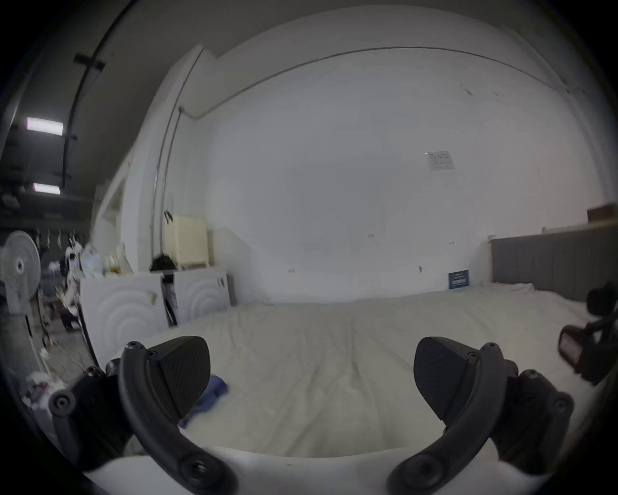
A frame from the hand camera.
pixel [345, 122] or pixel [443, 224] in front ... Pixel [443, 224].
pixel [337, 310] camera range ... 41 inches.
viewer distance to pixel [419, 111] ... 44 inches.
pixel [157, 234] depth ... 63 inches.
which nearer pixel [392, 280] vs pixel [315, 315] ... Pixel [315, 315].
point-to-point distance pixel [337, 310]–pixel [315, 315] ... 5 inches.
